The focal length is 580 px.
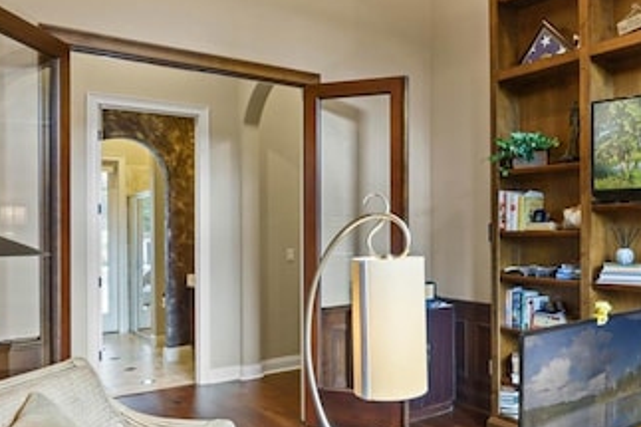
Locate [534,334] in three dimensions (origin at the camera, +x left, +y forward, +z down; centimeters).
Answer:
(-48, 122, 27)

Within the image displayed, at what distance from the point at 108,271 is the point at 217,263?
3.47 m

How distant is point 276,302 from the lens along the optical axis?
5678 millimetres

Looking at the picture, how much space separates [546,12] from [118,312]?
653 centimetres

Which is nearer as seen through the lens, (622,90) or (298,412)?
(622,90)

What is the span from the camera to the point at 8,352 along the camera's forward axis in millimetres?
3018

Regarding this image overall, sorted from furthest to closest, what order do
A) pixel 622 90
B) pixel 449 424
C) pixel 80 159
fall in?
pixel 80 159 > pixel 449 424 > pixel 622 90

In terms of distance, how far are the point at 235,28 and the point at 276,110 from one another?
5.83ft

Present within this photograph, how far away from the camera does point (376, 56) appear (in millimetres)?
4452

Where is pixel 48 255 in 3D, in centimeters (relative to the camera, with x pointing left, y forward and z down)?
(131, 317, 21)

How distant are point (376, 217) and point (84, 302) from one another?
4.06 m

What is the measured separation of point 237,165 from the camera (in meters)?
5.47

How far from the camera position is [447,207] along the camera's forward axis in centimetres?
436

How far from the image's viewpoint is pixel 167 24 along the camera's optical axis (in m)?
3.71

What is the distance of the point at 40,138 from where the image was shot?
3255 millimetres

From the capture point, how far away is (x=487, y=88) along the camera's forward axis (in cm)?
408

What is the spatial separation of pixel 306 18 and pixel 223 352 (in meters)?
2.96

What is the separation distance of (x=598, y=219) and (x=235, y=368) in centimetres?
356

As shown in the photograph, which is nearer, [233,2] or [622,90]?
[622,90]

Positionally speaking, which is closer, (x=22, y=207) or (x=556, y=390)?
(x=556, y=390)

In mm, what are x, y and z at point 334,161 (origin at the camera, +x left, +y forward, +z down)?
(-126, 4157, -363)

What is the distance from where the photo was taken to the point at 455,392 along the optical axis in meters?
4.20

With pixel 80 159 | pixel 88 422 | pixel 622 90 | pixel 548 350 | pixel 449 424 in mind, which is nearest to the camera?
pixel 548 350
